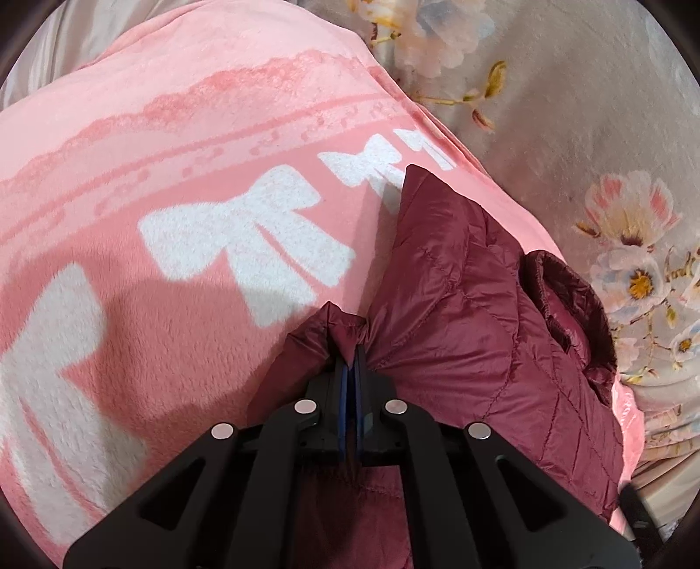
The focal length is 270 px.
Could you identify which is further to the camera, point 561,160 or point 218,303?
point 561,160

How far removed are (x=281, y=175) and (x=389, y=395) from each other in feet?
0.502

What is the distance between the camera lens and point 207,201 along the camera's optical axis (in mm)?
130

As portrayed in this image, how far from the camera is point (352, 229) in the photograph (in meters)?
0.180

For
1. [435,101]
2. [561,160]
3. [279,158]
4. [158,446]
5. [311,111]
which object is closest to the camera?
[158,446]

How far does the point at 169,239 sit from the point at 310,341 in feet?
0.271

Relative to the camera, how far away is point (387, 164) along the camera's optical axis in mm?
252

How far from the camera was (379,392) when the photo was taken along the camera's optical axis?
0.087 meters

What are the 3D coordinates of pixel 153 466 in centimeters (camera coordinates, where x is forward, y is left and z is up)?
(5.8, 6.8, -6.4)

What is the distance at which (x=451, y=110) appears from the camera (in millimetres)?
347

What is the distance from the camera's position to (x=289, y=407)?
74mm

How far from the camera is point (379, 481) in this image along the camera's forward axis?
8.3 centimetres

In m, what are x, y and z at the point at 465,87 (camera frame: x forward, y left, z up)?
(0.303, -0.176, 0.298)

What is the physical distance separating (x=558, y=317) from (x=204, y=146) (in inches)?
15.22

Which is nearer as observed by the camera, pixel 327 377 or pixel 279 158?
pixel 327 377

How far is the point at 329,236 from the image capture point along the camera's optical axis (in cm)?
16.5

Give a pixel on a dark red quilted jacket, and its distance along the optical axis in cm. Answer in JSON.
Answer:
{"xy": [473, 324], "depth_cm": 14.2}

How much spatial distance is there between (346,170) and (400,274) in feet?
0.383
